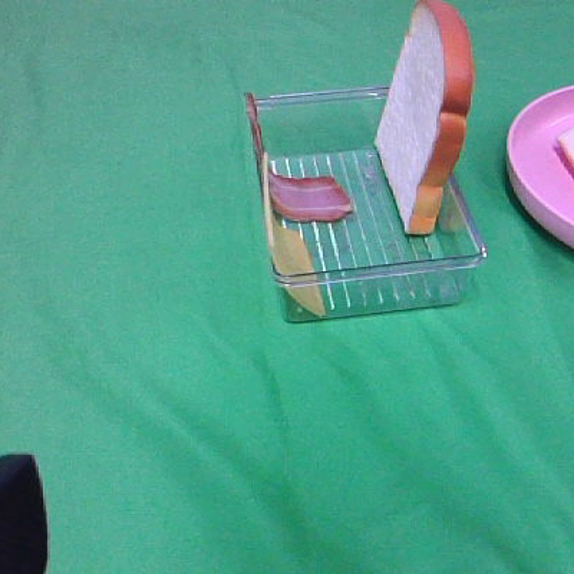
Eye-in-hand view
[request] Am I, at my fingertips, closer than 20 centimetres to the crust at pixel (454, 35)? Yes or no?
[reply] No.
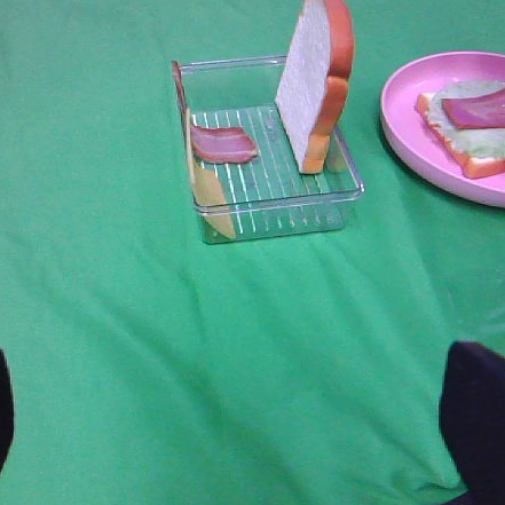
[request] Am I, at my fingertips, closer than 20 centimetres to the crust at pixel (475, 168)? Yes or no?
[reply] No.
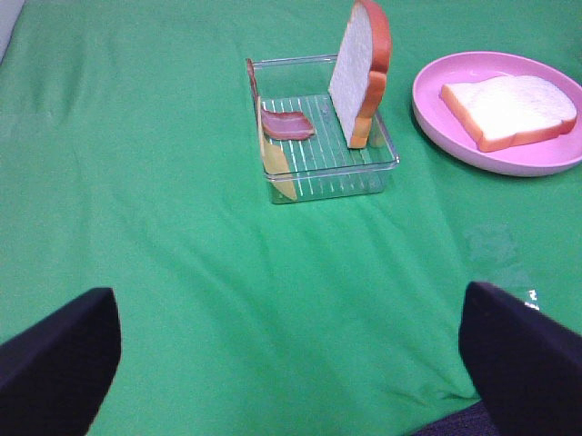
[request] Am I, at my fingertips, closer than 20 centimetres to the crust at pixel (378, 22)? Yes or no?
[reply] No.
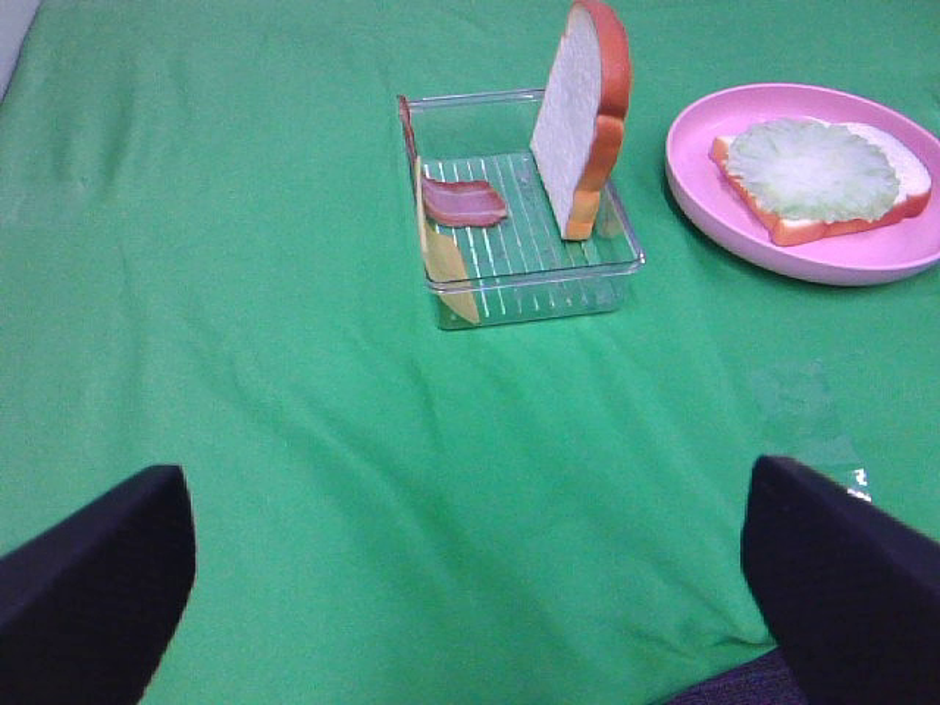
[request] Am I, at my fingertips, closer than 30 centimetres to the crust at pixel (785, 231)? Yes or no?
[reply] No.
